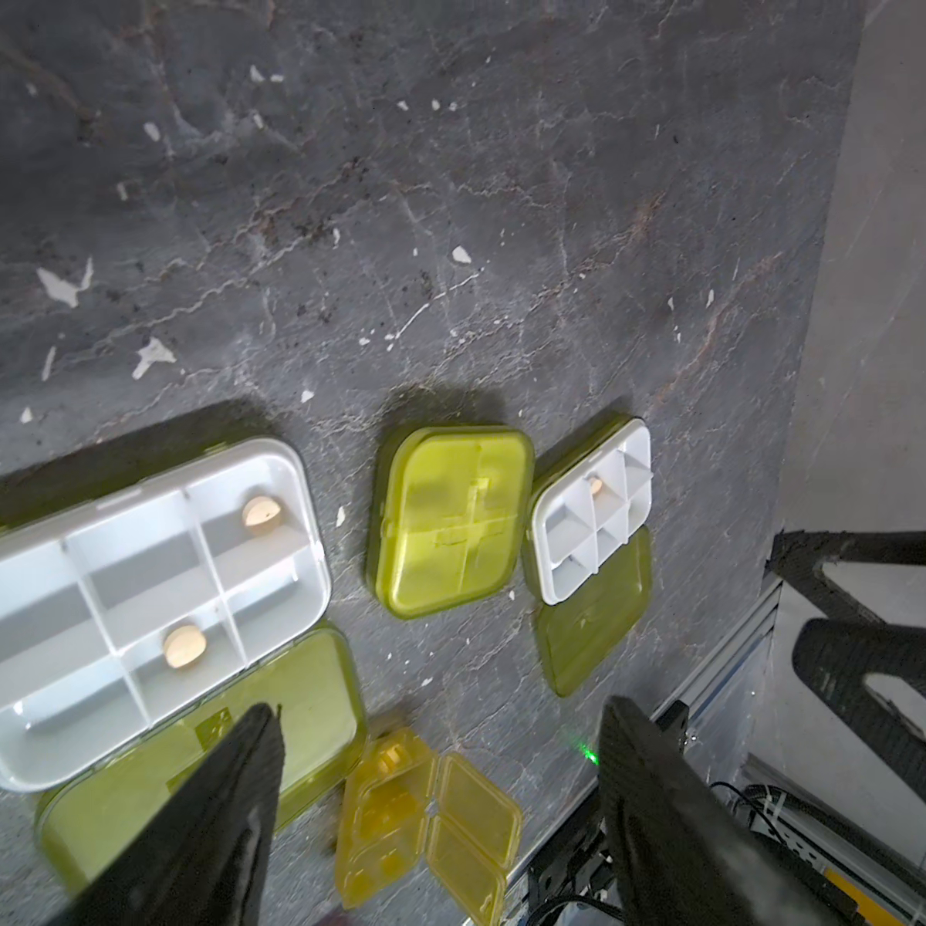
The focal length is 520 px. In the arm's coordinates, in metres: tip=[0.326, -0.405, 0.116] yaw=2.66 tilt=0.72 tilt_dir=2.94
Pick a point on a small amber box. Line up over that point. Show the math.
Small amber box: pixel (427, 819)
Where the gripper would land: (268, 564)
Gap right in the picture ≈ 0.059 m
Gap up in the picture ≈ -0.139 m
Picture right, in the arm's axes = (cos(yaw), sin(yaw)) = (cos(2.66), sin(2.66)) = (-0.886, 0.463)
Picture up, in the arm's axes = (-sin(yaw), cos(yaw)) = (-0.463, -0.886)
Move = gap right × picture right + gap up × picture up = 0.059 × (-0.886, 0.463) + (-0.139) × (-0.463, -0.886) = (0.012, 0.150) m
Goal = tip + move = (0.326, -0.405) + (0.012, 0.150) = (0.338, -0.255) m
Length of the move = √(0.012² + 0.150²) = 0.150 m
Lined up already (within 0.02 m)? 0.150 ≥ 0.02, so no
